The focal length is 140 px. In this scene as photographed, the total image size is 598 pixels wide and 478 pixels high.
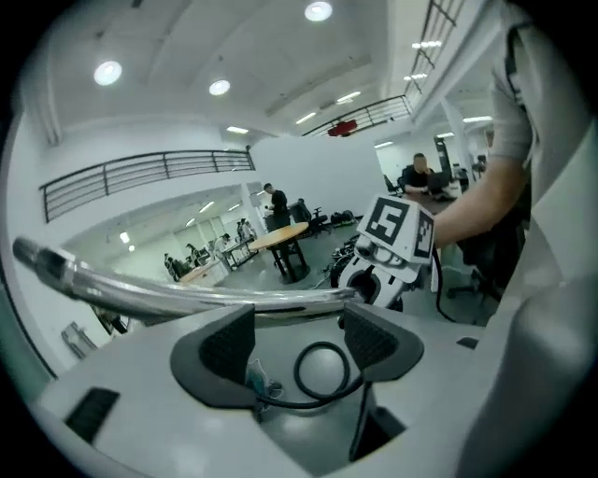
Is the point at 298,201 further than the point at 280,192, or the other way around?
the point at 298,201

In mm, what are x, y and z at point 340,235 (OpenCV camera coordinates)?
(993, -22, 3347)

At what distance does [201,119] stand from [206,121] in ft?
0.70

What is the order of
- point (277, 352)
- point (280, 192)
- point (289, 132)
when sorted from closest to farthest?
point (277, 352)
point (280, 192)
point (289, 132)

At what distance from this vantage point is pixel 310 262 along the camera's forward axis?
2571mm

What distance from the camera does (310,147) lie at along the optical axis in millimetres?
3810

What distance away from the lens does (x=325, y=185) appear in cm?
404.9

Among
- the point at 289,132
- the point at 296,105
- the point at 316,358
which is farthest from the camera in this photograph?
the point at 289,132

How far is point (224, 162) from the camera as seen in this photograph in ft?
13.54

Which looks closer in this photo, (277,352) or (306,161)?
(277,352)

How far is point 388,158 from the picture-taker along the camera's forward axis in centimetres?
497.8

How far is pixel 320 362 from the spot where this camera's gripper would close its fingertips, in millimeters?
1194

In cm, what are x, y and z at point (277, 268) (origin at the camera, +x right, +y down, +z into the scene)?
(-44.3, 65.5, 284.8)

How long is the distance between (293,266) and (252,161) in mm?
4338

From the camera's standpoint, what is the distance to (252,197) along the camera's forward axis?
4.12 m

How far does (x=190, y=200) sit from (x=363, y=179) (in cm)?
494.2

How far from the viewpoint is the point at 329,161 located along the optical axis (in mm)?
3785

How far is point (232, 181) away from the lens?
4.07 m

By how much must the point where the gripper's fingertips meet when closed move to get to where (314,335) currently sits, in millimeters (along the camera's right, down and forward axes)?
(127, 849, 1019)

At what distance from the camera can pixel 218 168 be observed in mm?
3851

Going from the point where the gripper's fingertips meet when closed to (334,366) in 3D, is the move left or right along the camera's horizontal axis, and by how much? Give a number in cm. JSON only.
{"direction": "right", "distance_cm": 24.9}

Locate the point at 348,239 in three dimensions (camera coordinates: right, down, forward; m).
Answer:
(1.066, 0.061, 2.955)

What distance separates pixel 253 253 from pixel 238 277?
5.520ft

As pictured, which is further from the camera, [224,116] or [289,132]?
[289,132]

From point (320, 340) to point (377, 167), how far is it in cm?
413.7

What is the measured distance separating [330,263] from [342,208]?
7.784 feet

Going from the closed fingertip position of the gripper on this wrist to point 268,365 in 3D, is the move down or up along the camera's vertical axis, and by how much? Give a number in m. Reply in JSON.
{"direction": "down", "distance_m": 1.054}
